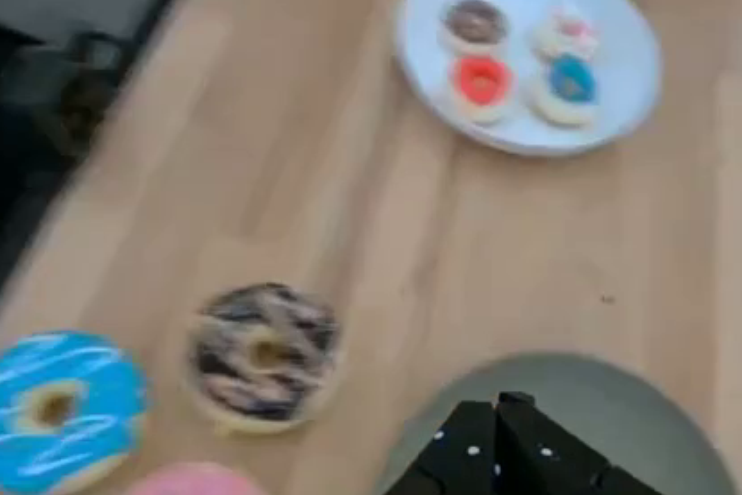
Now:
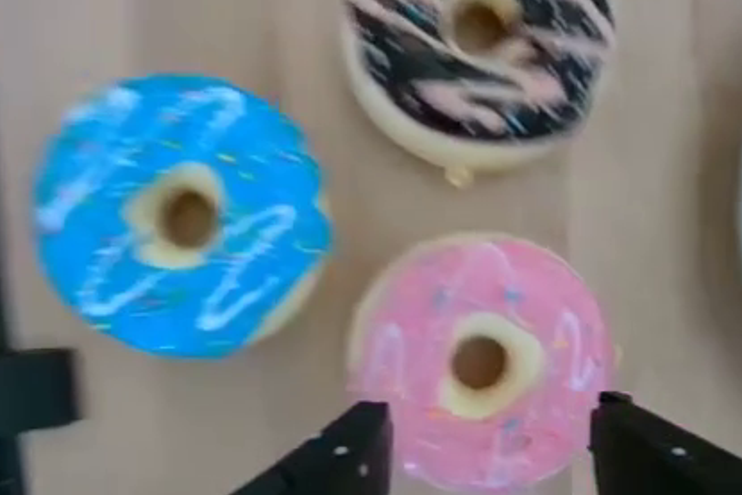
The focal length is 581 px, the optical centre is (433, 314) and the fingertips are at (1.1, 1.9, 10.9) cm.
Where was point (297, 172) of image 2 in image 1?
[129, 400]
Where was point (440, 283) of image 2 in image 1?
[173, 485]
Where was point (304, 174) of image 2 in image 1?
[133, 402]
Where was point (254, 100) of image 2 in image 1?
[125, 359]
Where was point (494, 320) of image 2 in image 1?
out of view
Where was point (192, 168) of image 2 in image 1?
[70, 382]
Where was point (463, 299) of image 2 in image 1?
out of view
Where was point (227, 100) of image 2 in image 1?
[108, 354]
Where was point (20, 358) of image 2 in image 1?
out of view
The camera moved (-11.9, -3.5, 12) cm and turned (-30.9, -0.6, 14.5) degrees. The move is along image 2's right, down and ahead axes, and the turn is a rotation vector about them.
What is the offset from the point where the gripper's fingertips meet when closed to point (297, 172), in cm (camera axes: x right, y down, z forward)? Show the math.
In image 1: (129, 400)
Lens distortion: small
With the camera's turn undone = (129, 400) rotated by (30.9, 0.6, -14.5) degrees = (118, 157)
Shift in x = 118 - 297 = -179 px
Pixels from centre = 118 - 433 = -315 px
Depth = (focal length · move right - pixels from centre · move ahead) / shift = (581 · (-11.9) - (-315) · 12) / (-179) = (-6913.9 - (-3780)) / (-179) = -3133.9 / (-179) = 17.5 cm
Right of the camera = (x - centre x) · depth / focal length = (297 - 433) · 17.5 / 581 = -4.1 cm
Down from the camera = (y - centre y) · depth / focal length = (172 - 314) · 17.5 / 581 = -4.3 cm
Offset = (right, down, depth) - fingertips = (-4.1, -4.3, 17.5) - (1.1, 1.9, 10.9) = (-5.2, -6.2, 6.6) cm
Would closing now pinch that exact spot? no
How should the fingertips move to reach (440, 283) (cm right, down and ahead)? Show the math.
In image 1: (173, 485)
Lens distortion: small
With the camera's turn undone = (173, 485) rotated by (30.9, 0.6, -14.5) degrees = (199, 225)
Shift in x = 199 - 440 = -241 px
Pixels from centre = 199 - 433 = -234 px
Depth = (focal length · move right - pixels from centre · move ahead) / shift = (581 · (-11.9) - (-234) · 12) / (-241) = (-6913.9 - (-2808)) / (-241) = -4105.9 / (-241) = 17.0 cm
Right of the camera = (x - centre x) · depth / focal length = (440 - 433) · 17.0 / 581 = 0.2 cm
Down from the camera = (y - centre y) · depth / focal length = (283 - 314) · 17.0 / 581 = -0.9 cm
Offset = (right, down, depth) - fingertips = (0.2, -0.9, 17.0) - (1.1, 1.9, 10.9) = (-0.9, -2.8, 6.1) cm
Would closing now pinch that exact spot? no
